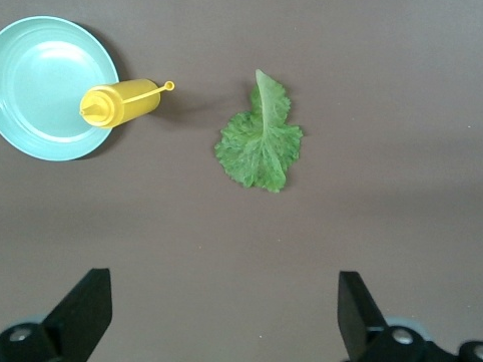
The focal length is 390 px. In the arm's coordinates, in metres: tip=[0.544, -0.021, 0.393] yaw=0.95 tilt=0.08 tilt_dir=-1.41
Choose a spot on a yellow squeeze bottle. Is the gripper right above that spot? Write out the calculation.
Yellow squeeze bottle: at (112, 104)
Where the gripper would land: (259, 134)
Error right in the image ≈ -0.148 m
Error up in the image ≈ 0.054 m
Image right, in the arm's axes = (cos(yaw), sin(yaw)) = (cos(0.95), sin(0.95)) = (0.582, 0.813)
Image up, in the arm's axes = (-sin(yaw), cos(yaw)) = (-0.813, 0.582)
Move = error right × image right + error up × image up = -0.148 × (0.582, 0.813) + 0.054 × (-0.813, 0.582) = (-0.130, -0.089) m
New position = tip + move = (0.544, -0.021) + (-0.130, -0.089) = (0.414, -0.110) m
Distance to move = √((-0.130)² + (-0.089)²) = 0.158 m
Lined up (within 0.02 m)? 0.158 ≥ 0.02, so no
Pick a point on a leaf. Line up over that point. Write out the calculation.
Leaf: at (257, 149)
Where the gripper would land: (259, 134)
Error right in the image ≈ -0.004 m
Error up in the image ≈ -0.022 m
Image right, in the arm's axes = (cos(yaw), sin(yaw)) = (cos(0.95), sin(0.95)) = (0.582, 0.813)
Image up, in the arm's axes = (-sin(yaw), cos(yaw)) = (-0.813, 0.582)
Move = error right × image right + error up × image up = -0.004 × (0.582, 0.813) + (-0.022) × (-0.813, 0.582) = (0.016, -0.016) m
New position = tip + move = (0.544, -0.021) + (0.016, -0.016) = (0.560, -0.037) m
Distance to move = √(0.016² + (-0.016)²) = 0.023 m
Lined up already (within 0.02 m)? 0.023 ≥ 0.02, so no
